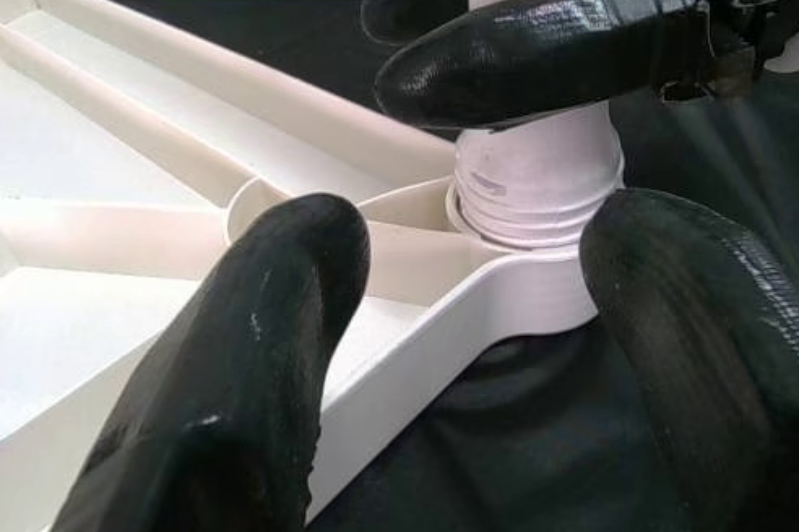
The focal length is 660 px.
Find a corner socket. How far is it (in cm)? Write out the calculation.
Location: (538, 205)
Edge pixels: (447, 203), (622, 166)
Size in pixels = √((622 - 447)² + (203 - 166)²) = 179 px
Real size ≈ 5.0 cm
Depth = focal length · real size / size in pixels = 660 · 5.0 / 179 = 18.4 cm
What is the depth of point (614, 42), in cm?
12.3
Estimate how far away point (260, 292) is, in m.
0.069
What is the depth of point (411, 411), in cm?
17.3
